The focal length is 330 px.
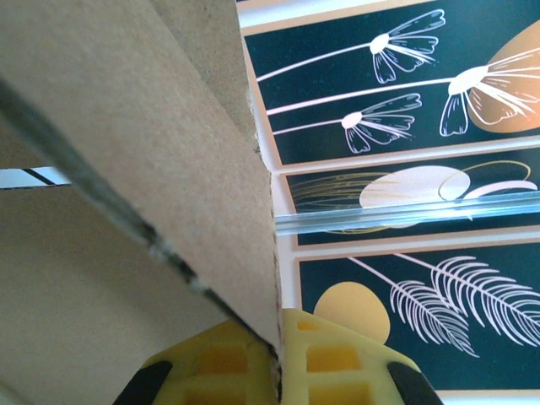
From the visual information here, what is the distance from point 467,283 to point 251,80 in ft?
2.297

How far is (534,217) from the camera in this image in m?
0.822

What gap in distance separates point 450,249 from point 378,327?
0.270 m

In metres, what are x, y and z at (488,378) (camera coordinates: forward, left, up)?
(0.710, -0.472, -0.374)

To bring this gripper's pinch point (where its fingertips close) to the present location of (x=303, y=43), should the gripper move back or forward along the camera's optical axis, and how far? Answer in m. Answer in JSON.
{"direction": "forward", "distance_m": 0.322}

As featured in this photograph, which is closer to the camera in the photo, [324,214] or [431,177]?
[431,177]

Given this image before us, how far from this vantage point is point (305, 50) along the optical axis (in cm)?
42.5

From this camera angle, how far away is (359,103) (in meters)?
0.517

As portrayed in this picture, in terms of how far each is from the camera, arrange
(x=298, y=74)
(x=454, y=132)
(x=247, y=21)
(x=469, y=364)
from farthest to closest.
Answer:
(x=469, y=364) → (x=454, y=132) → (x=298, y=74) → (x=247, y=21)

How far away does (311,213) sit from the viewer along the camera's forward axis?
898 millimetres

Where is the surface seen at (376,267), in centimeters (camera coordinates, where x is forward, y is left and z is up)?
(84.8, -27.6, -15.9)

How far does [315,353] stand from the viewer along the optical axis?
2.87 inches

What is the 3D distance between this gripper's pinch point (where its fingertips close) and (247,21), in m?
0.383

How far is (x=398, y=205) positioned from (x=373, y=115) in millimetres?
391

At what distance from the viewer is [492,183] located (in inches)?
30.25

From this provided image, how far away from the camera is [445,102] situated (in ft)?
1.706

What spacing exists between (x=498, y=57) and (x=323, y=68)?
0.765ft

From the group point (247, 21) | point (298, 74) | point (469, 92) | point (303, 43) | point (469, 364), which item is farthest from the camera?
point (469, 364)

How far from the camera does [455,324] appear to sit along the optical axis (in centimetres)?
76.4

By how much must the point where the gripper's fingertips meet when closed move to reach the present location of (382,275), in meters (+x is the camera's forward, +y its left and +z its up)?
(0.744, -0.286, -0.145)

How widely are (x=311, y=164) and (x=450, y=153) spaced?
0.271m

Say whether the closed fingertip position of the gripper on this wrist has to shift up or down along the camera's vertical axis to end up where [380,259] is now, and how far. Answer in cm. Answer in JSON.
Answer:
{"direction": "down", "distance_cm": 10.7}

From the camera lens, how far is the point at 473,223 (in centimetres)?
84.4

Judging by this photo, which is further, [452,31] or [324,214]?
[324,214]

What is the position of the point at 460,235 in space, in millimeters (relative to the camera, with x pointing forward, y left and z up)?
(839, -486, -79)

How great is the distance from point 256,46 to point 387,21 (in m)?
0.160

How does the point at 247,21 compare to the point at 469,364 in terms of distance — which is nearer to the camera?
the point at 247,21
